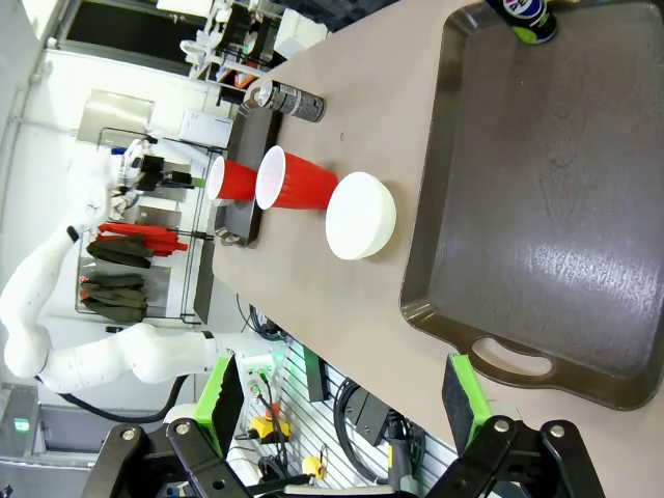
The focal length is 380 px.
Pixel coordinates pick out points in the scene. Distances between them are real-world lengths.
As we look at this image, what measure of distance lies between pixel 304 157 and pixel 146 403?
413.1 centimetres

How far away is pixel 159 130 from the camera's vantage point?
3.32m

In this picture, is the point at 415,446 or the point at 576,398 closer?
the point at 576,398

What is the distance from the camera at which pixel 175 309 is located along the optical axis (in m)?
4.23

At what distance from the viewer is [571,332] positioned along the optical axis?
271 mm

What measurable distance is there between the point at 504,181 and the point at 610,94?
0.14m

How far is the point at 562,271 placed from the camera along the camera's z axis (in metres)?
0.28

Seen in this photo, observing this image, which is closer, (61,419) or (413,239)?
(413,239)

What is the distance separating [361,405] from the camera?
0.68 m

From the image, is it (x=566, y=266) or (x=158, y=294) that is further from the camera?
(x=158, y=294)

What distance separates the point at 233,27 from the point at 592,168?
278.9 centimetres

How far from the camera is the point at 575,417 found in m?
0.25

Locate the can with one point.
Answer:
(524, 12)

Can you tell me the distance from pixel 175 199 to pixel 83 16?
2285 millimetres

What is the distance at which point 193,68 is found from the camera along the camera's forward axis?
301.4 centimetres

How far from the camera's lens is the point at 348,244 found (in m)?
0.47

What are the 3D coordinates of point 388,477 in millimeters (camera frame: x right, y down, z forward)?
(93, 370, 556)

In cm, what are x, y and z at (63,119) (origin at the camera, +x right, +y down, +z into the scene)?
(-255.5, -131.0, 275.6)
